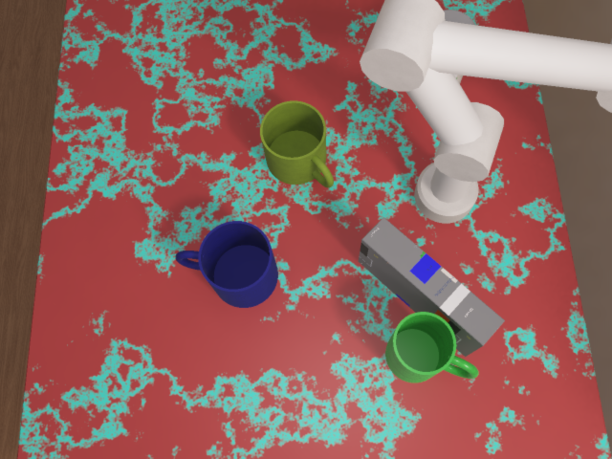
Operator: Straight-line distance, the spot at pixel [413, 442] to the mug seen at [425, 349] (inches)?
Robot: 4.3 inches.
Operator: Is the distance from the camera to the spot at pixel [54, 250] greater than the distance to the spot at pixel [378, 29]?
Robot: Yes.
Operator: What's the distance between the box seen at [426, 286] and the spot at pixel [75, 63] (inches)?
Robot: 24.2 inches.
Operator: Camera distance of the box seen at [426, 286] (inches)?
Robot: 26.8 inches.
